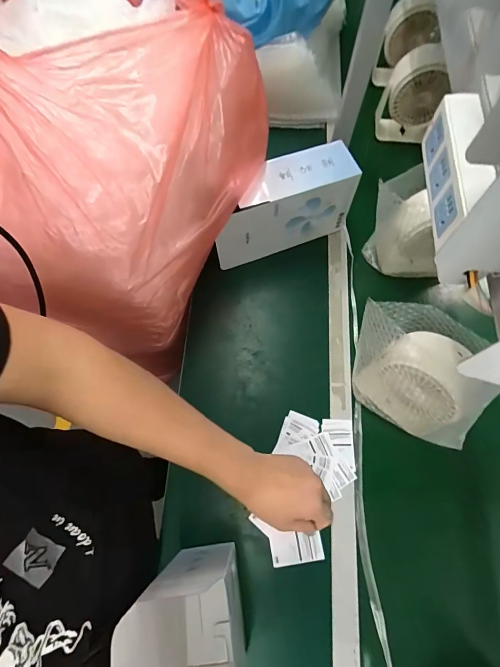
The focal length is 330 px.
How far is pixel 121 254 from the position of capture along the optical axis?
1.328 feet

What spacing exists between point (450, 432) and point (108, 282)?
58.7cm

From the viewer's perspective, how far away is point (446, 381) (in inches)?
18.49

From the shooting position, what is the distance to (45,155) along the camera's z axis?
1.160 ft

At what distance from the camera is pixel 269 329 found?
0.68 meters

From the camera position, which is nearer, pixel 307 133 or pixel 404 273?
pixel 404 273

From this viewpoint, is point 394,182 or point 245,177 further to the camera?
point 394,182

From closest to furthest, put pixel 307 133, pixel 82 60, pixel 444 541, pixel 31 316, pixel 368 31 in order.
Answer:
1. pixel 31 316
2. pixel 82 60
3. pixel 368 31
4. pixel 444 541
5. pixel 307 133

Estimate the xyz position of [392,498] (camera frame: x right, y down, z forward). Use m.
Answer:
(0.326, 0.379, 0.757)

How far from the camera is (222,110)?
20.96 inches

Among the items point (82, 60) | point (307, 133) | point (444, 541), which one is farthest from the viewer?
point (307, 133)

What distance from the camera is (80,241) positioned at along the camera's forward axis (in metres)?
0.39

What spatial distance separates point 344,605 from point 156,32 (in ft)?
2.91

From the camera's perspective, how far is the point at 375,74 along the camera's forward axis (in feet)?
3.12

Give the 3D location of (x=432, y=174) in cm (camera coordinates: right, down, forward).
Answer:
(17.3, -15.0, 32.6)

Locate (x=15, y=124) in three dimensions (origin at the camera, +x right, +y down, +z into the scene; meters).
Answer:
(-0.235, -0.209, 0.338)

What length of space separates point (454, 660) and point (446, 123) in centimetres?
79.4

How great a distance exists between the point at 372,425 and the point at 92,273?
2.333ft

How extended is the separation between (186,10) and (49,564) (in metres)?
0.70

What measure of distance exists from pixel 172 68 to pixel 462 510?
2.991 feet

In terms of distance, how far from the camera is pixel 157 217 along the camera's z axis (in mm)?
431

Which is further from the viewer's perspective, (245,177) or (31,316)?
(245,177)

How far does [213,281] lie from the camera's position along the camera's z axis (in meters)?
0.74
